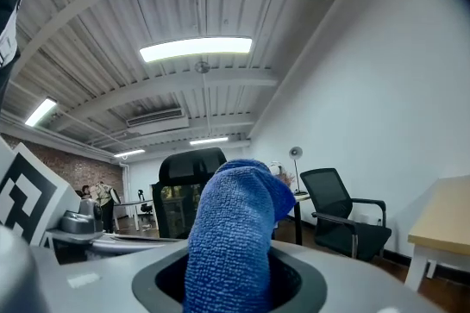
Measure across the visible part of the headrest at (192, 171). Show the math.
Physical span ≈ 15.2 cm
Opposite edges: (189, 152), (194, 183)
Apparent span = √((194 - 189)² + (183 - 152)²) = 31 px
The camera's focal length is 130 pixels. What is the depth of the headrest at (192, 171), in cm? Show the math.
Distance = focal length · physical span / apparent span = 130 · 15.2 / 31 = 63.7 cm
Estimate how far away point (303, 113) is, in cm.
179.4
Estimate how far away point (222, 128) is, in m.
4.441
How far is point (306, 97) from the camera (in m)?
1.647
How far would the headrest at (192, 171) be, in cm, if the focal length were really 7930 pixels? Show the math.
Distance = focal length · physical span / apparent span = 7930 · 15.2 / 31 = 3888.3 cm
